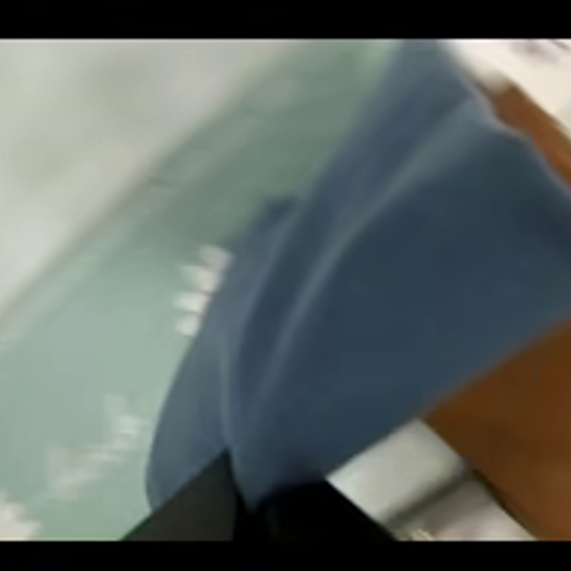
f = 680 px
deeper object, the point at (192, 503) vs the point at (297, 159): point at (297, 159)
measured distance the point at (94, 491) to the point at (192, 207) (cm): 25.0
viewer distance to the point at (192, 207) (cm): 49.7
the point at (115, 264) observed depth (cm): 51.4
the point at (94, 491) camera range (cm): 55.0
spatial distance the point at (115, 264) to the point at (297, 159) (cm): 15.7
the point at (85, 449) depth value (cm): 54.4
